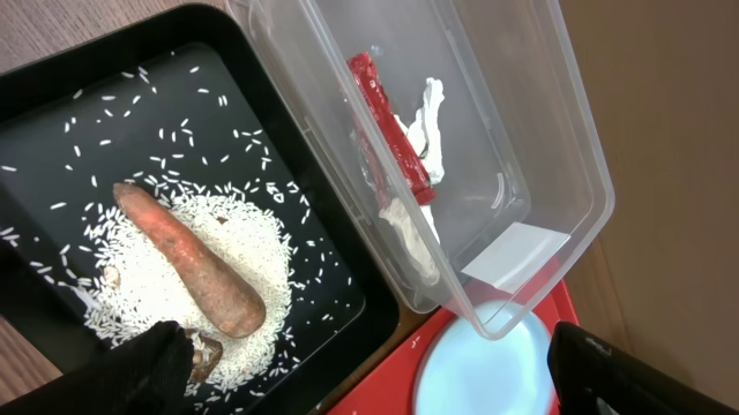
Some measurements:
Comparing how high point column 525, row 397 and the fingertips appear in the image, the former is lower.
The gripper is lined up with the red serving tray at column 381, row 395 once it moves 1.1 cm right and 23.6 cm down.
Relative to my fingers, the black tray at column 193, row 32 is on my left.
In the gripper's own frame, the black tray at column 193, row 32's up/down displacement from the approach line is 6.9 cm up.
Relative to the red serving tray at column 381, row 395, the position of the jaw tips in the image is higher.
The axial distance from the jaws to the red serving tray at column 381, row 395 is 16.4 cm.
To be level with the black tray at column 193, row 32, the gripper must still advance 19.9 cm.
